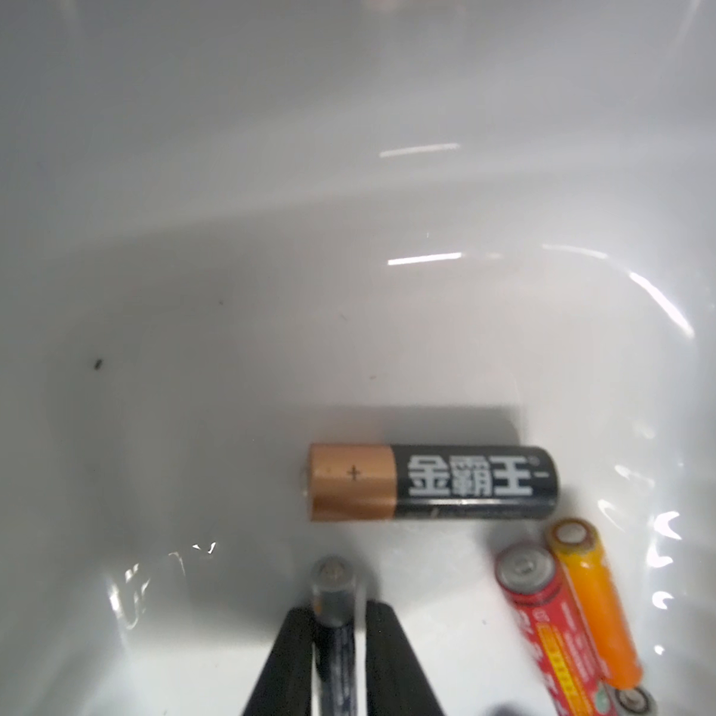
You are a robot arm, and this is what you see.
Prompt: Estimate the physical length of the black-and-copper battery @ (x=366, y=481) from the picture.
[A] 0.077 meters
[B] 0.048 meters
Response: [B] 0.048 meters

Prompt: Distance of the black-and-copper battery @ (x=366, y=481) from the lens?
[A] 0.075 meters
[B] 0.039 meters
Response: [A] 0.075 meters

